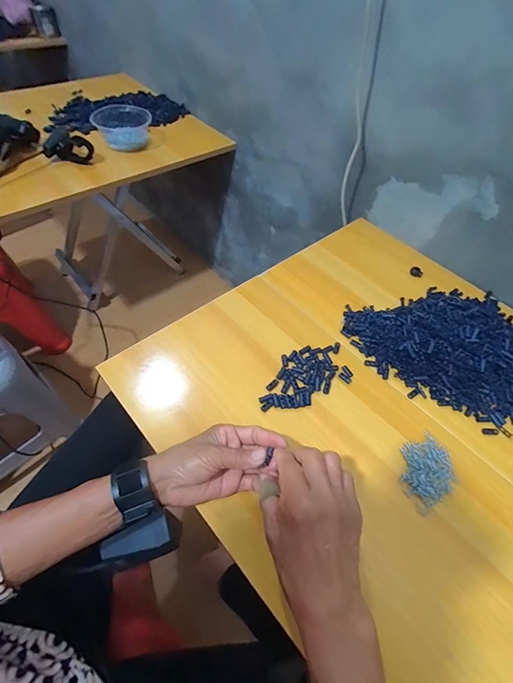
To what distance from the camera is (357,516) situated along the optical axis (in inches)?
10.76

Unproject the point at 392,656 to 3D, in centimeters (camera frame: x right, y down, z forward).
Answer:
(12.5, 28.8, 30.4)

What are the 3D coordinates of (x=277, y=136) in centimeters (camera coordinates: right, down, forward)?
(4.9, -49.1, 79.6)

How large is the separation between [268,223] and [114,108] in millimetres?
470

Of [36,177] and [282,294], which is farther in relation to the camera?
[36,177]

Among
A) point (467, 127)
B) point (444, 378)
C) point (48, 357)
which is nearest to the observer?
point (444, 378)

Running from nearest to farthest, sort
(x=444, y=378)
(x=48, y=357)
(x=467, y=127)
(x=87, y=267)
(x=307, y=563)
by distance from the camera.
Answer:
(x=307, y=563), (x=444, y=378), (x=467, y=127), (x=48, y=357), (x=87, y=267)

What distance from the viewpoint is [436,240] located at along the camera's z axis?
62.2 cm

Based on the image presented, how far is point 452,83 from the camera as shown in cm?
50.9

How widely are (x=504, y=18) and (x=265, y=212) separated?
58.2 cm

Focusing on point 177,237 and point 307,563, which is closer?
point 307,563

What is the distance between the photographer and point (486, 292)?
606mm

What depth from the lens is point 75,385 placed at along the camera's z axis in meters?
0.997

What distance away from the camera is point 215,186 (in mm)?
1312

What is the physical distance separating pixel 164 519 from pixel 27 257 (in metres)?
1.396

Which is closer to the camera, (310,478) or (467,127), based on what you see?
(310,478)

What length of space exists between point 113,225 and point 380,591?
1.132m

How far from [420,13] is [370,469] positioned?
0.672m

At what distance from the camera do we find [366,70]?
558 mm

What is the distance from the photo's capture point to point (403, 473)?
393 mm

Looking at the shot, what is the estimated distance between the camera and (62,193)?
2.203ft

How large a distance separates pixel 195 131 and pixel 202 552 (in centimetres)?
104.5

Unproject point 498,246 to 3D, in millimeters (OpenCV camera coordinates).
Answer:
(411, -161, 564)
